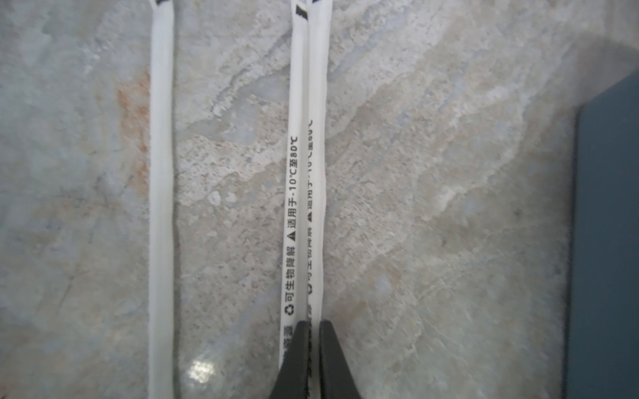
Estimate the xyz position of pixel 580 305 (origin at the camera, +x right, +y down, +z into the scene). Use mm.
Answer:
(125, 45, 105)

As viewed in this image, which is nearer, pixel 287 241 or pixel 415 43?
pixel 287 241

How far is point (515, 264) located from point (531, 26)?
0.440 feet

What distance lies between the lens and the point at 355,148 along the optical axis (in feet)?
0.372

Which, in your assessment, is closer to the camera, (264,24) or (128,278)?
(128,278)

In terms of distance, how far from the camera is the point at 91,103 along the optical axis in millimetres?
105

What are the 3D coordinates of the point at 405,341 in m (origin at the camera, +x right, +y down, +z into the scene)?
(0.041, 0.060, 0.102)

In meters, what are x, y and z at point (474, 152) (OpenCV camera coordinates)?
(0.085, -0.025, 0.120)

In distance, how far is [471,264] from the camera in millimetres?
110

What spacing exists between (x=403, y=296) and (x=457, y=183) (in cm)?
6.1

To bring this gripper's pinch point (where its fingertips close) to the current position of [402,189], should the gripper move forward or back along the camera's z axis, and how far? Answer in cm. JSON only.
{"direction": "forward", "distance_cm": 1.7}

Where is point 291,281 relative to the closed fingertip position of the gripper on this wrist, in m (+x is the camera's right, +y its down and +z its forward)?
(-0.011, -0.017, 0.005)

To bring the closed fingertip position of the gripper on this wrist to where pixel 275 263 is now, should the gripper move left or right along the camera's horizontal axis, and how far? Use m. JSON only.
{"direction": "left", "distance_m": 0.018}

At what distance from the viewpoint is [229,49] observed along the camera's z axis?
11.4 cm

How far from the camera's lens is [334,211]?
10.8 centimetres

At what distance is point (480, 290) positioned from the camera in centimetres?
10.9

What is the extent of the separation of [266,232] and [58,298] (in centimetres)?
8.8

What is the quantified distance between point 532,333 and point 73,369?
203 mm

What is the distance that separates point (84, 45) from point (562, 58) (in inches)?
10.30

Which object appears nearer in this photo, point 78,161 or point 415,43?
point 78,161

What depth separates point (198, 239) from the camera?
100 millimetres

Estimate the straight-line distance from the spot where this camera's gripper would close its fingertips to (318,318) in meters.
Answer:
0.004

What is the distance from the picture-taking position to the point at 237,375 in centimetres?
9.4

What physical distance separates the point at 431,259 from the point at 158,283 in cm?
12.2

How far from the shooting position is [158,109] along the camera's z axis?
10.3cm
